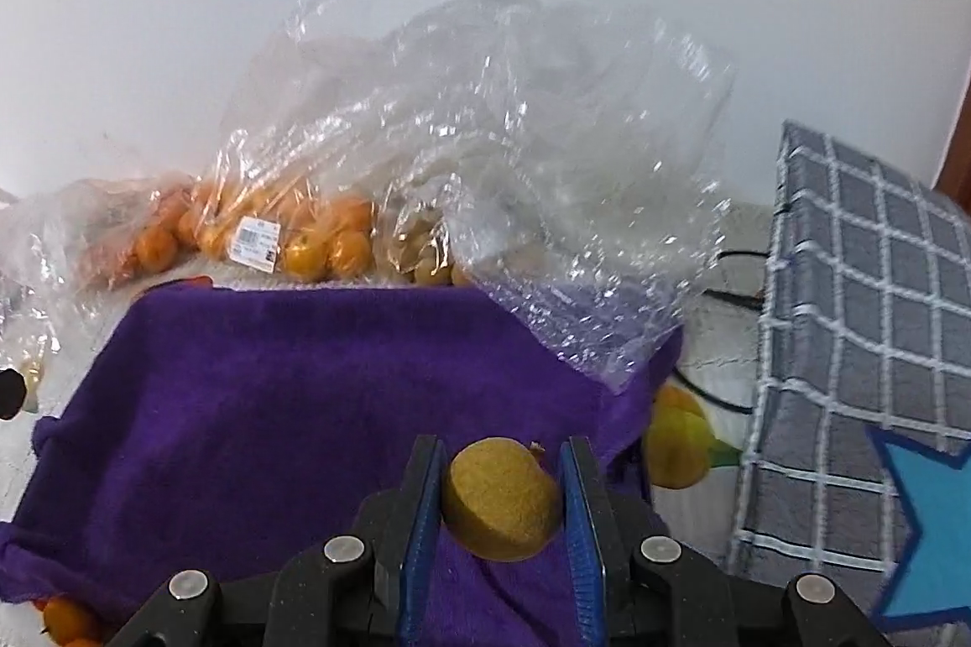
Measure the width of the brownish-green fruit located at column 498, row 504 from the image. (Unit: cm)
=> Probably around 2.3 centimeters.
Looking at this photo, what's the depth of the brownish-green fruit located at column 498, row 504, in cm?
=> Close to 10.0 centimeters.
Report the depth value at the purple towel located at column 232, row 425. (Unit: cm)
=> 26.6 centimeters.
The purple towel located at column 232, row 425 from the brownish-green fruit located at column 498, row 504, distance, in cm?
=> Straight line: 22.7 centimeters.
